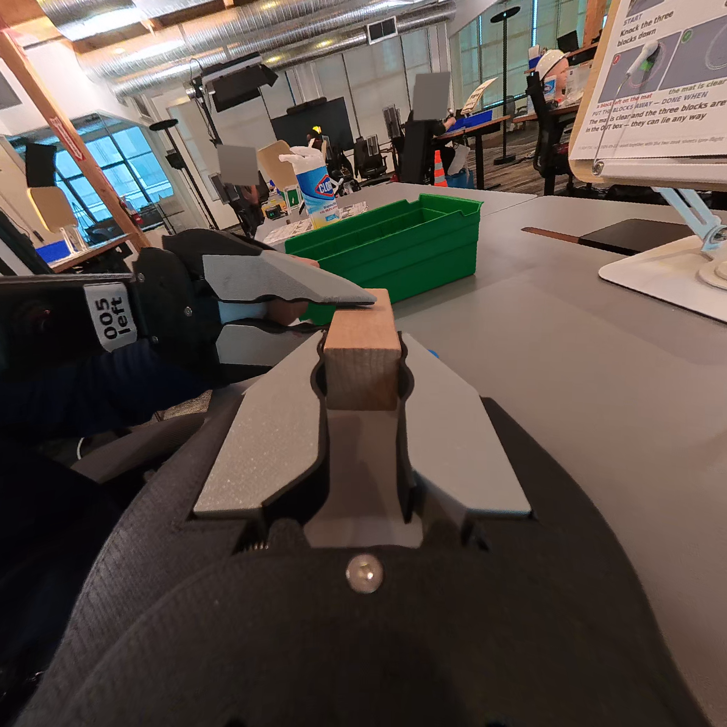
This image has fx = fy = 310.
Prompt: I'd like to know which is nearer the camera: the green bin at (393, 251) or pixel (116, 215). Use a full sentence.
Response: The green bin at (393, 251) and pixel (116, 215) differ in depth, and the closer of them is the green bin at (393, 251).

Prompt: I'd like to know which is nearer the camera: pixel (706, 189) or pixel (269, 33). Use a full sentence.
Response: Pixel (706, 189) and pixel (269, 33) differ in depth, and the closer of them is pixel (706, 189).

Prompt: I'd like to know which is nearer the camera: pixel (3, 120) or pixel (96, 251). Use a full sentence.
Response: Pixel (3, 120) and pixel (96, 251) differ in depth, and the closer of them is pixel (96, 251).

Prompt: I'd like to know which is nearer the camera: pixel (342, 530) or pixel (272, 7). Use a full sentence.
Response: Pixel (342, 530) and pixel (272, 7) differ in depth, and the closer of them is pixel (342, 530).

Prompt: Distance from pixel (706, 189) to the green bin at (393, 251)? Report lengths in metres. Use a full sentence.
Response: Measured in 3D, the distance from the green bin at (393, 251) to pixel (706, 189) is 0.29 m.

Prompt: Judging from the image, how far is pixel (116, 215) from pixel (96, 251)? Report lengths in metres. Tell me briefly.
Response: Between pixel (116, 215) and pixel (96, 251), the distance is 2.96 m.

